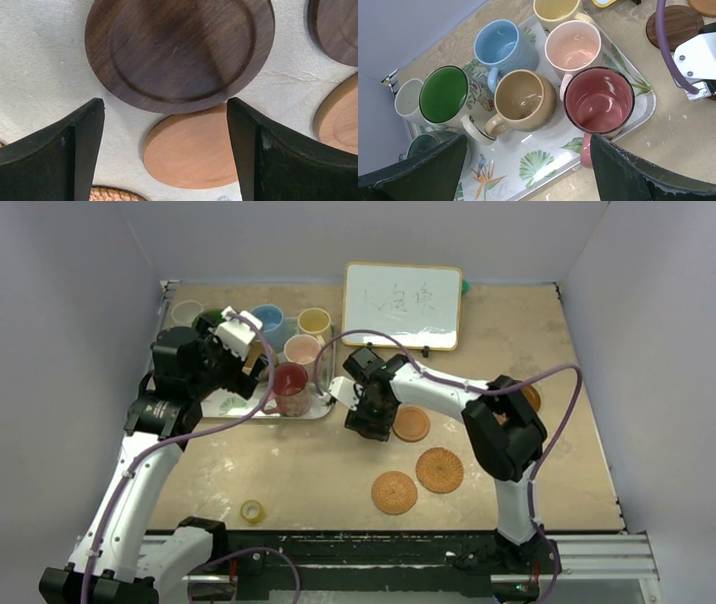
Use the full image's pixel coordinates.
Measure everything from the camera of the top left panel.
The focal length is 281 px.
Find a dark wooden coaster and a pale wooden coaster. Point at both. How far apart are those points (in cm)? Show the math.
Dark wooden coaster: pixel (179, 30), depth ≈ 12.8 cm
Pale wooden coaster: pixel (194, 150), depth ≈ 18.8 cm
Difference in the image plane ≈ 7.3 cm
Depth difference = 18.8 − 12.8 = 6.0 cm
Distance = √(difference in the image plane² + depth difference²) = √(7.3² + 6.0²) = 9.4 cm
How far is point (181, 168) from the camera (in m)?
0.200
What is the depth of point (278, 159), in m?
0.082
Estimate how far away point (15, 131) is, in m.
0.170
